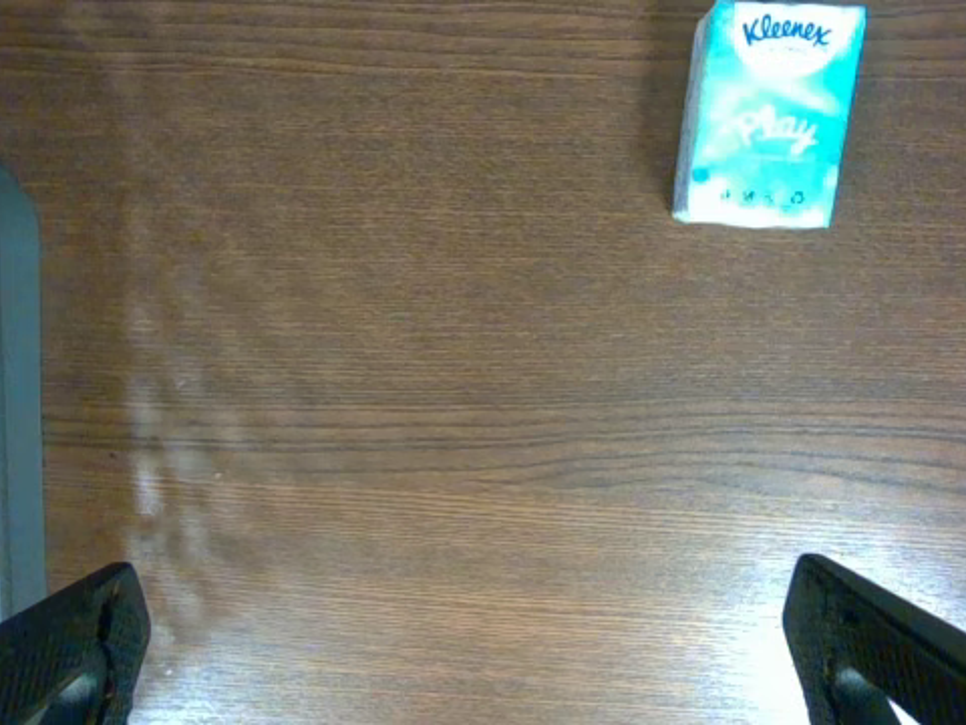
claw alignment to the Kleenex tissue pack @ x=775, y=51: 106 mm to the right / 71 mm up.
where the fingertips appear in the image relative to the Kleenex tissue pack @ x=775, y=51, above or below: Below.
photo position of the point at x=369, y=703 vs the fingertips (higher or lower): Lower.
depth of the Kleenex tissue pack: 226 mm.
